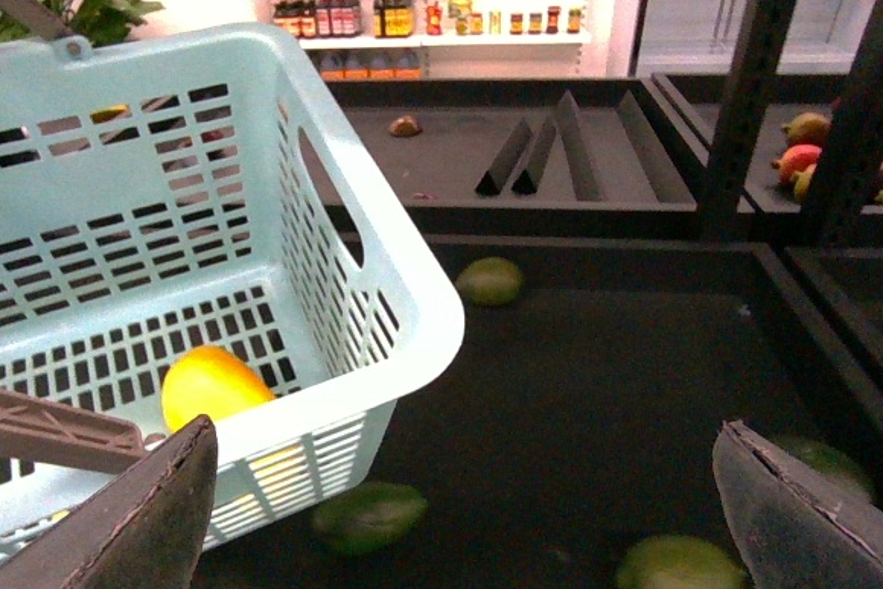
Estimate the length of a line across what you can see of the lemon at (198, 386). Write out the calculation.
Actual size: about 5.6 cm
Endpoints: (162, 401), (249, 367)
Apparent size = sqrt((249 - 162)^2 + (401 - 367)^2) = 93 px
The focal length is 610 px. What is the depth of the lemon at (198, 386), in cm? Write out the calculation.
Distance from the camera = focal length * actual size / apparent size = 610 * 5.6 / 93 = 36.7 cm
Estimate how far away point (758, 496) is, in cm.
8.8
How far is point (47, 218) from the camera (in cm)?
40.3
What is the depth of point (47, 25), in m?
0.337
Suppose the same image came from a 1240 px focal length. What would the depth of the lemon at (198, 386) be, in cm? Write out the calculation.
Distance from the camera = focal length * actual size / apparent size = 1240 * 5.6 / 93 = 74.7 cm
